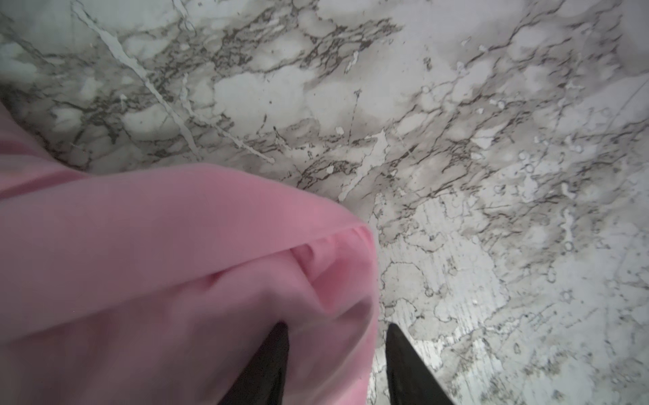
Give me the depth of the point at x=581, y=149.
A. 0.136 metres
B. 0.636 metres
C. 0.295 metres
A.

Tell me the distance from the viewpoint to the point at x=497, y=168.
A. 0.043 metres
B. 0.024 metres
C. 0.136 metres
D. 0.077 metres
C.

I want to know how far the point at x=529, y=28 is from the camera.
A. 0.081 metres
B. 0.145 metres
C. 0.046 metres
B.

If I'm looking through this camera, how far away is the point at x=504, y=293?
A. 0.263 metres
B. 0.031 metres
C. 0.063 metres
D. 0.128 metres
D.

